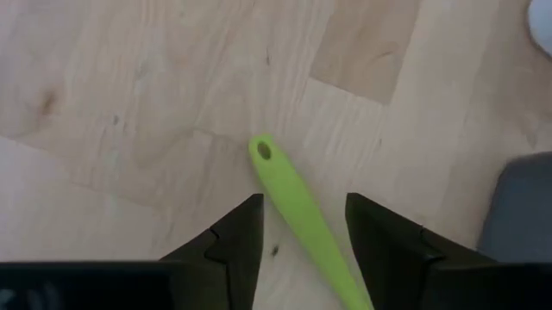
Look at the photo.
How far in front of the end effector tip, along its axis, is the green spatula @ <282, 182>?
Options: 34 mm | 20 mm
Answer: 34 mm
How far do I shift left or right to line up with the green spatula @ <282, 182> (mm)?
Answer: 8 mm to the left
